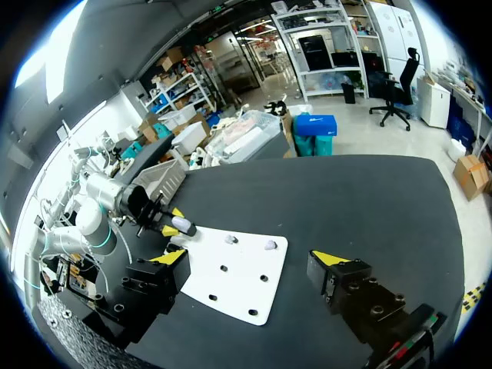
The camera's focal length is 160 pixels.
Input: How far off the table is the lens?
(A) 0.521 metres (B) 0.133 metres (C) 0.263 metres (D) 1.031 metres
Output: (C) 0.263 metres
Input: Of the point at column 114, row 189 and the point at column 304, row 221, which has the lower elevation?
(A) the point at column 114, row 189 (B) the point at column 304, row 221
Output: (B) the point at column 304, row 221
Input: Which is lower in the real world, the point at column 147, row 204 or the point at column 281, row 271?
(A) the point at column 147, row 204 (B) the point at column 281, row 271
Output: (B) the point at column 281, row 271
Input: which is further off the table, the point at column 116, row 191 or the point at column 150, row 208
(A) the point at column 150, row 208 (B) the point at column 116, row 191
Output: (B) the point at column 116, row 191
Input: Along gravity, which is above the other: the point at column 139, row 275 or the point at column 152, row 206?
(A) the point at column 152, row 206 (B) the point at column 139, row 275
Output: (B) the point at column 139, row 275
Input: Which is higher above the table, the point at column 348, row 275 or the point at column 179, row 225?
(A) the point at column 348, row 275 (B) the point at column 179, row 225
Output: (A) the point at column 348, row 275
